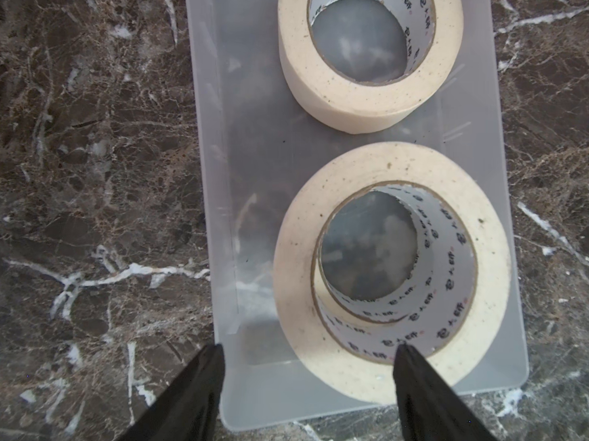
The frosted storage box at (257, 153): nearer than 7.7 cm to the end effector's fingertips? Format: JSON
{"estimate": false}

